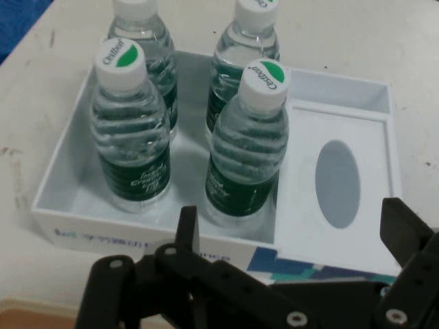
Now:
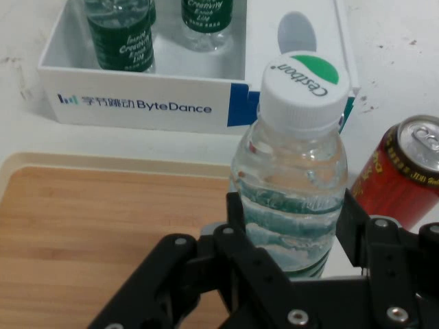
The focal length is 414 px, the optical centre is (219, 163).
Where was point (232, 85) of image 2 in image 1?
[258, 248]
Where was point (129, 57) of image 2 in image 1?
[142, 187]
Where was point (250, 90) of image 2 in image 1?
[278, 255]
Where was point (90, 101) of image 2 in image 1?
[91, 237]
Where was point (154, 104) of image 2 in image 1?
hidden
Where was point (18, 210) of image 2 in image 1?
out of view
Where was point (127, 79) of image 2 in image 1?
[136, 229]
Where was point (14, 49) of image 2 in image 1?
[13, 138]
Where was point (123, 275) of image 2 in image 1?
out of view
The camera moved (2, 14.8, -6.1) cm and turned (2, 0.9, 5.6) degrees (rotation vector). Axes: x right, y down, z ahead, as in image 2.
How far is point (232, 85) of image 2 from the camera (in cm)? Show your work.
Match in image 1: (258, 248)
Lens distortion: small
With the camera's turn undone = (258, 248) rotated by (-2, -0.9, -5.6) degrees = (261, 259)
Shift in y = 259 - 85 = 174 px
Pixels from centre = 259 - 163 = 96 px
Depth = (focal length · move down - pixels from centre · move ahead) / shift = (414 · 14.8 - 96 · (-6.1)) / 174 = (6127.2 - (-585.6)) / 174 = 6712.8 / 174 = 38.6 cm
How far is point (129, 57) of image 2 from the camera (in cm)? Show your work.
Match in image 1: (142, 187)
Lens distortion: small
With the camera's turn undone = (142, 187) rotated by (-2, -0.9, -5.6) degrees = (138, 209)
Shift in y = 209 - 57 = 152 px
Pixels from centre = 209 - 163 = 46 px
Depth = (focal length · move down - pixels from centre · move ahead) / shift = (414 · 14.8 - 46 · (-6.1)) / 152 = (6127.2 - (-280.6)) / 152 = 6407.8 / 152 = 42.2 cm
